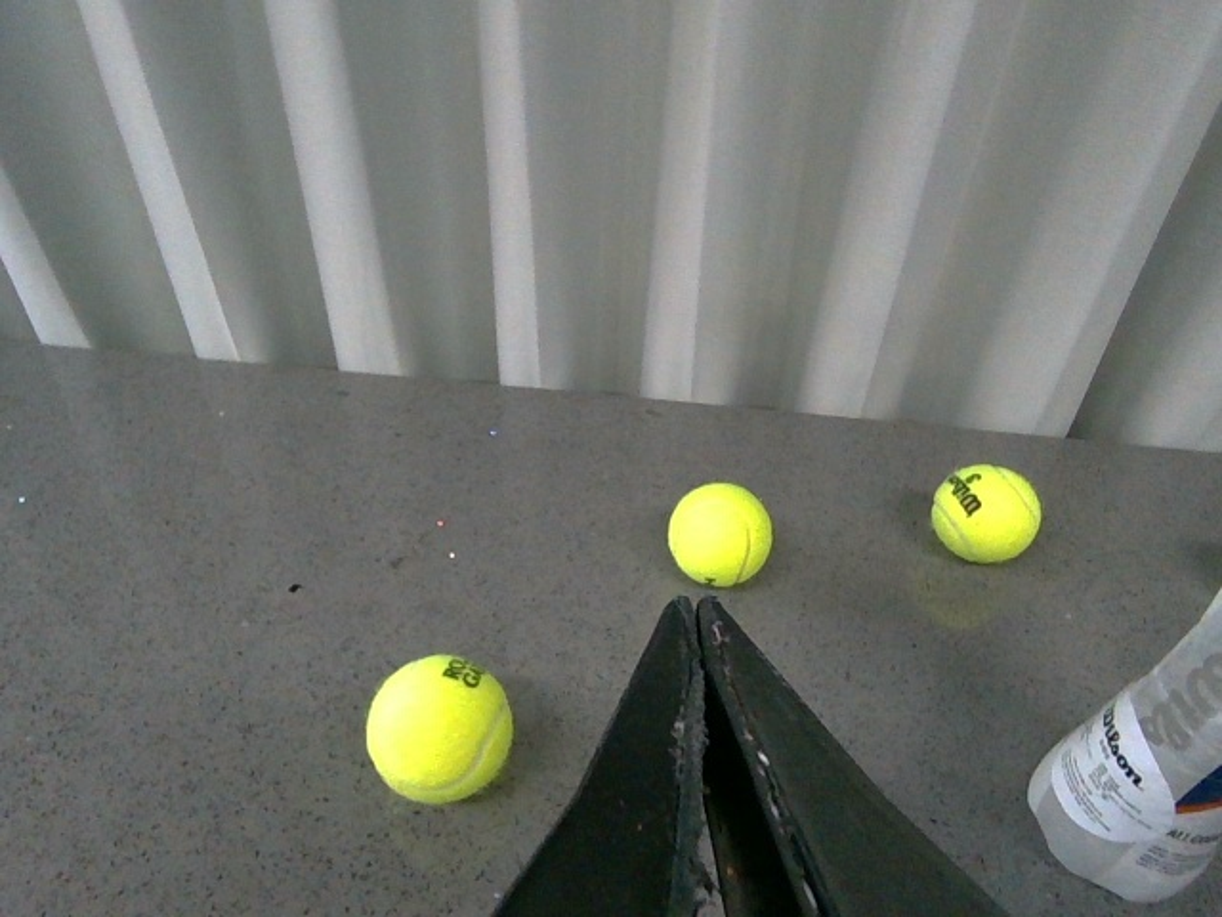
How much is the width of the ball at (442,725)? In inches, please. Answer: 2.6
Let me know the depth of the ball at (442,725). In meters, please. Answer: 0.335
